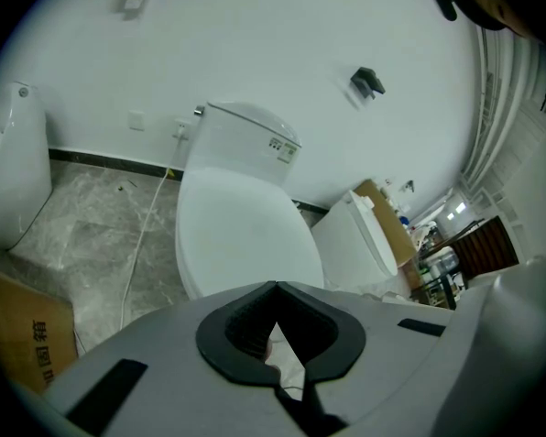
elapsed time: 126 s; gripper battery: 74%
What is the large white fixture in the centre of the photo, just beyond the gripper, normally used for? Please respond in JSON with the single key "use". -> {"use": "disposing of human bodily waste by flushing it away"}
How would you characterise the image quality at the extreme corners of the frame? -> Dark and vignetted.
distance from the surface at (267,138) to the surface at (185,243) (cm)? -> 40.9 centimetres
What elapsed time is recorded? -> The recorded elapsed time is 126 s.
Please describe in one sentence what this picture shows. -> The picture shows a wide-angle view of a white toilet with its lid closed, standing on a grey tiled floor against a pale wall, with other white fixtures and cardboard nearby and a black and grey gripper in the foreground.
From this vantage point, how far off is the surface at (284,206) (cm)? -> 48.7 centimetres
the depth at the surface at (183,104) (cm)? -> 46.2 centimetres
the surface at (185,243) further from lens than the point @ (250,136)
Answer yes or no. -> No
